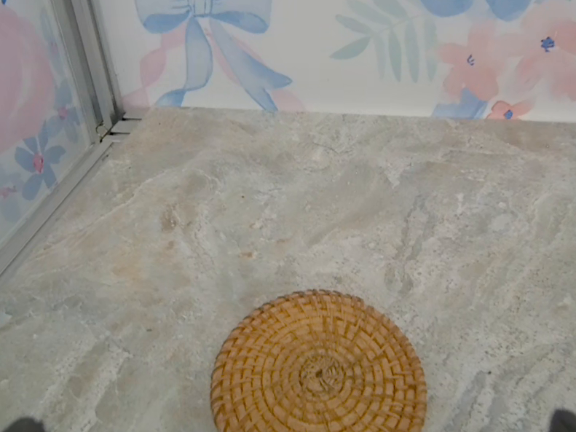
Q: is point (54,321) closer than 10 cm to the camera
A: no
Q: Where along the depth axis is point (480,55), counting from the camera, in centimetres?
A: 44.3 cm
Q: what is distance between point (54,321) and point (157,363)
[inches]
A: 2.9 in
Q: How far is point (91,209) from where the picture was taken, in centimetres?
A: 37.0 cm
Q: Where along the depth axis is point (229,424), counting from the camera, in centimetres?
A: 24.1 cm
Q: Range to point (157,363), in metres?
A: 0.271 m
